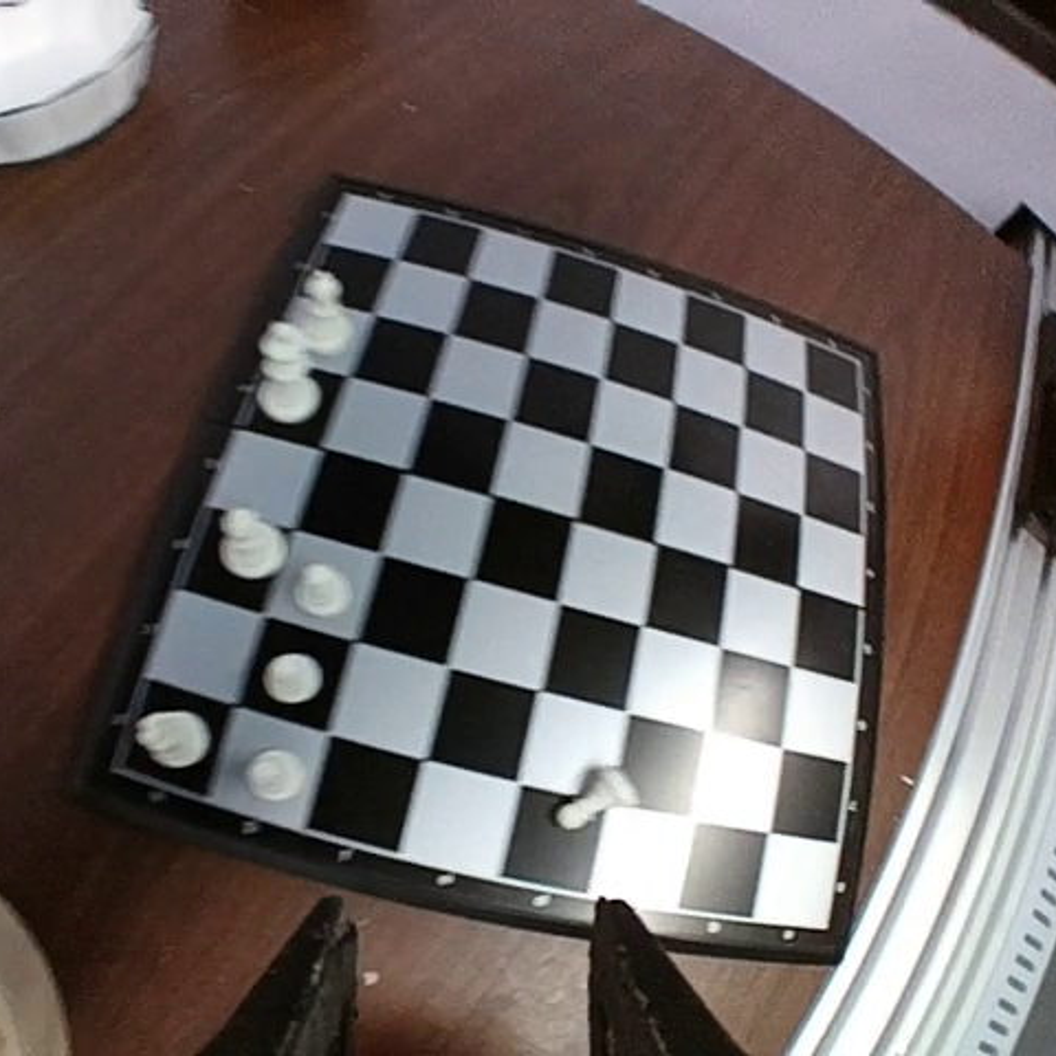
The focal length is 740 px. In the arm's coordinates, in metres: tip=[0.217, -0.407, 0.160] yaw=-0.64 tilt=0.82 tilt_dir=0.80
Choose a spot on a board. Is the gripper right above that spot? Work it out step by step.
Board: at (586, 474)
Spot straight below the gripper: (414, 878)
Offset right in the picture ≈ 0.060 m
Offset up in the picture ≈ 0.142 m
Picture right, in the arm's axes = (cos(yaw), sin(yaw)) = (cos(-0.64), sin(-0.64)) = (0.802, -0.597)
Picture up, in the arm's axes = (-sin(yaw), cos(yaw)) = (0.597, 0.802)
Move = offset right × picture right + offset up × picture up = 0.060 × (0.802, -0.597) + 0.142 × (0.597, 0.802) = (0.133, 0.078) m
New position = tip + move = (0.217, -0.407) + (0.133, 0.078) = (0.350, -0.329) m
Length of the move = √(0.133² + 0.078²) = 0.154 m
Lined up (within 0.02 m)? 0.154 ≥ 0.02, so no
